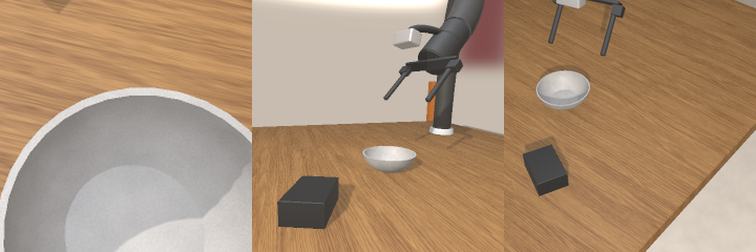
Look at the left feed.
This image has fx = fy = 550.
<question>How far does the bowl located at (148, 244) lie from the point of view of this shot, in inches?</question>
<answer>Around 9.3 inches.</answer>
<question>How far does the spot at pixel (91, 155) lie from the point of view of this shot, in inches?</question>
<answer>Around 9.2 inches.</answer>
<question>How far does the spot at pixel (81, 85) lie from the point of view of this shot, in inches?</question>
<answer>Around 9.8 inches.</answer>
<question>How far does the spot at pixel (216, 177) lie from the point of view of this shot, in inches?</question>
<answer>Around 9.3 inches.</answer>
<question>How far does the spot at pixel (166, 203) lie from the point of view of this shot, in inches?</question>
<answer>Around 9.5 inches.</answer>
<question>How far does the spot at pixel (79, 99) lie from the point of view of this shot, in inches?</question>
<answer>Around 9.8 inches.</answer>
